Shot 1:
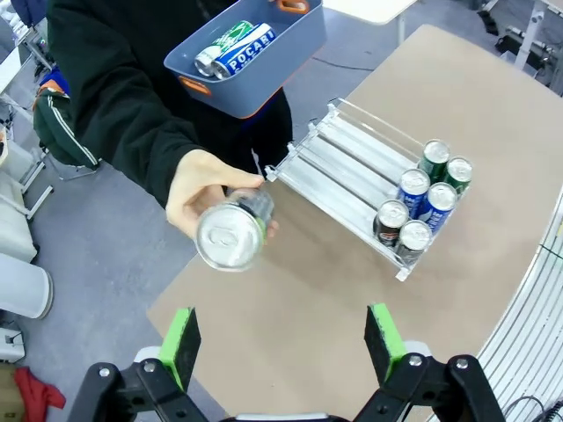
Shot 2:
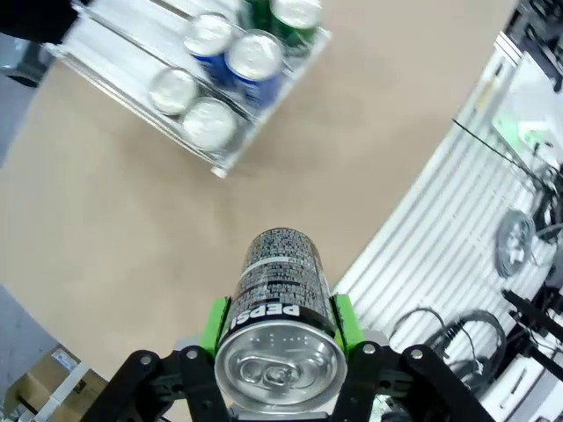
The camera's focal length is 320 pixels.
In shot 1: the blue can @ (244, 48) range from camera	0.517 m
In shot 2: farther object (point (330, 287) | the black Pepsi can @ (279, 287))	point (330, 287)
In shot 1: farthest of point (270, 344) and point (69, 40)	point (270, 344)
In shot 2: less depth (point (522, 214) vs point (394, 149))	point (394, 149)
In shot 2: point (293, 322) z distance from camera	0.101 m
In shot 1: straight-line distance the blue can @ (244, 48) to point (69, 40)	0.332 m
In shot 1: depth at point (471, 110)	0.682 m
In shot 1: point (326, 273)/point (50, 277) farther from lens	point (50, 277)
